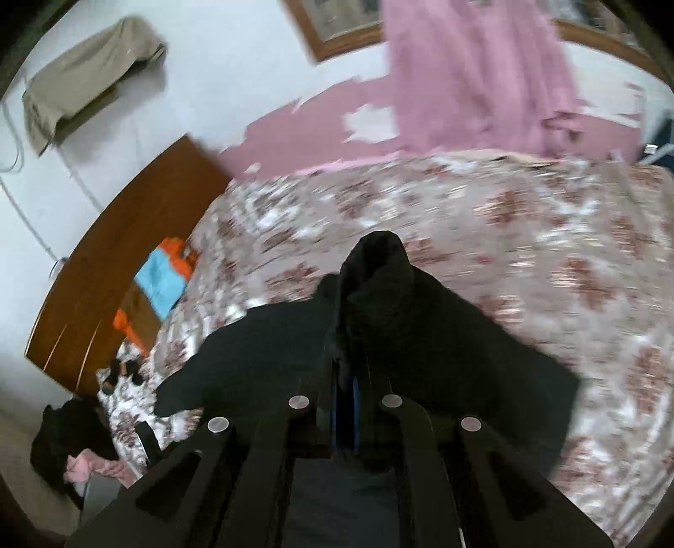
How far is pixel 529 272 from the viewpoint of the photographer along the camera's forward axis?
390 millimetres

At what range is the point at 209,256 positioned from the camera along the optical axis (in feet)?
3.286

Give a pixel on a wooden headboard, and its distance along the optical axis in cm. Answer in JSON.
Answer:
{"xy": [122, 252], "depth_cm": 86.2}

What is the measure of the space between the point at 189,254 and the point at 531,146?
141.2cm

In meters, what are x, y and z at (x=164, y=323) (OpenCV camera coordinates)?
(-0.685, 0.151, 0.840)

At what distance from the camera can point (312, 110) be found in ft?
2.738

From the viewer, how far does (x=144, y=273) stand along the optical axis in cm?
90.3

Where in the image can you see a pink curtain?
[476, 71]

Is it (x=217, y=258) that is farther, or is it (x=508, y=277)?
(x=217, y=258)

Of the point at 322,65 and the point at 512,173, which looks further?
the point at 322,65

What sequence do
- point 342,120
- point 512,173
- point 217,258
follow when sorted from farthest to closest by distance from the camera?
point 217,258, point 342,120, point 512,173

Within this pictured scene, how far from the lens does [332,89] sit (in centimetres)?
73.7

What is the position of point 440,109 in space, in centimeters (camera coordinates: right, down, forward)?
(32.2, -55.2, 63.0)

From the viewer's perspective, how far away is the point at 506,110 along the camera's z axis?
51.1 centimetres

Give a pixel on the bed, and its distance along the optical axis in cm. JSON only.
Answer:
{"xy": [526, 235], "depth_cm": 44.9}

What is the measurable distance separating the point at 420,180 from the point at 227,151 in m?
1.019

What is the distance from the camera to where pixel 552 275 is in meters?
0.368

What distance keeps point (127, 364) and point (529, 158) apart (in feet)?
5.423

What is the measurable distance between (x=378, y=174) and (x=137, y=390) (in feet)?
3.740

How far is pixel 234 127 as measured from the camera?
39.39 inches
